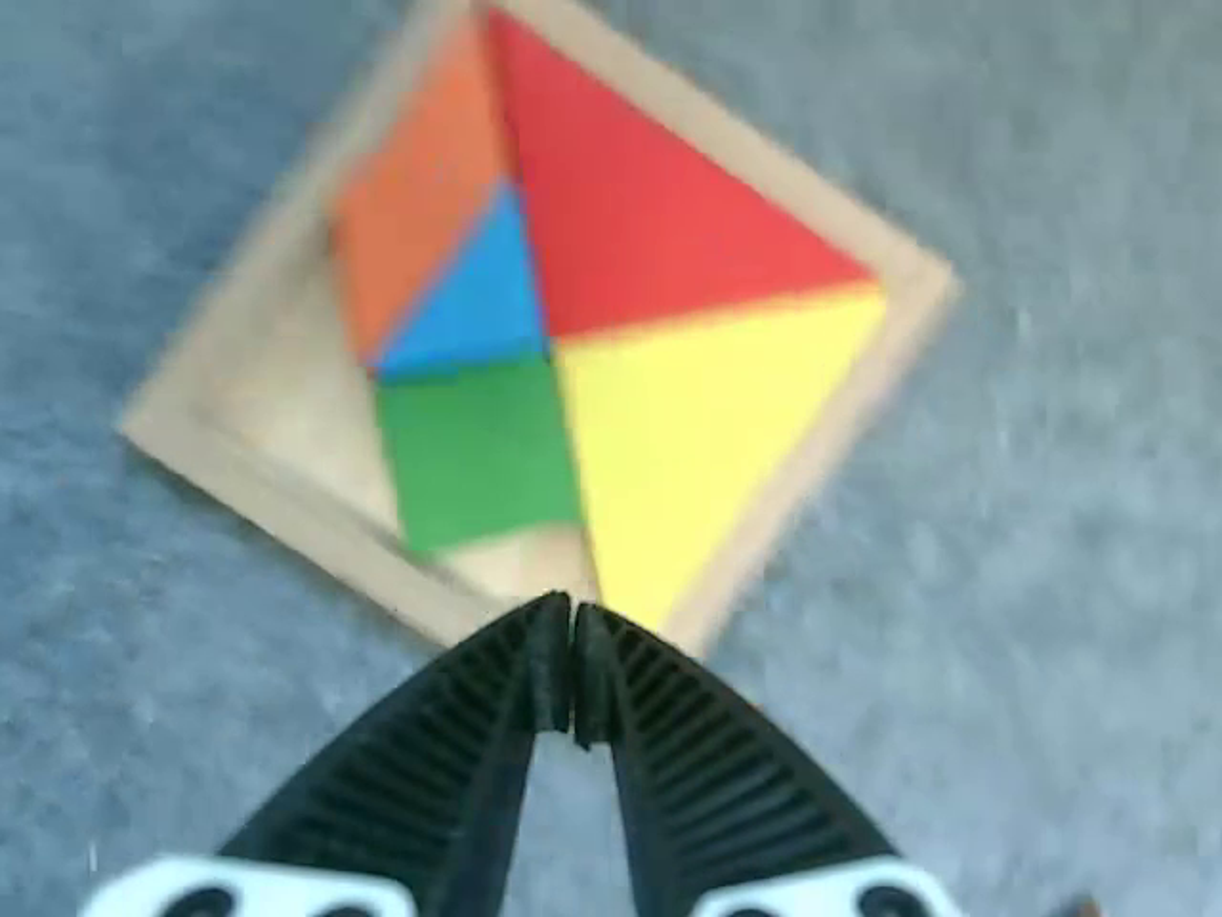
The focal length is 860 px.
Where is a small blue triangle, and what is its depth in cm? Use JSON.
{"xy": [468, 308], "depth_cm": 16.9}
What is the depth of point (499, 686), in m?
0.105
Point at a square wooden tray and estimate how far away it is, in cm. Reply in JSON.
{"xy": [917, 287], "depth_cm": 17.5}
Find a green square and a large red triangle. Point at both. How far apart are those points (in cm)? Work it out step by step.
Green square: at (480, 453), depth: about 17.0 cm
Large red triangle: at (631, 213), depth: about 17.0 cm
Offset across the image: about 5.6 cm
Depth offset = 17.0 - 17.0 = 0.0 cm
Distance = sqrt(offset across the image^2 + depth offset^2) = sqrt(5.6^2 + 0.0^2) = 5.6 cm
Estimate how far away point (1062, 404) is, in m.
0.186
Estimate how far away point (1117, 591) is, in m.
0.187
